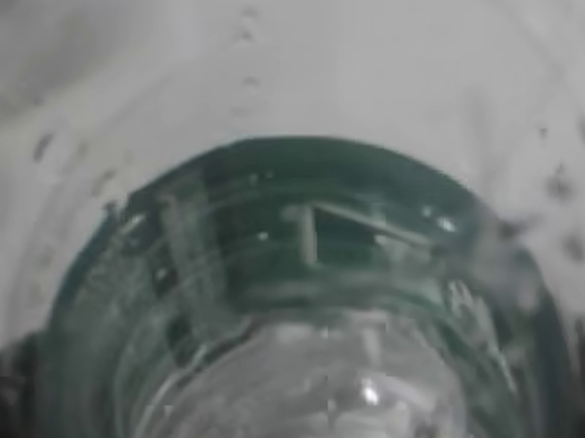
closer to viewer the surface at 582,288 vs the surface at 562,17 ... the surface at 582,288
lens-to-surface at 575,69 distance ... 24.7 cm
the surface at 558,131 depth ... 23.2 cm
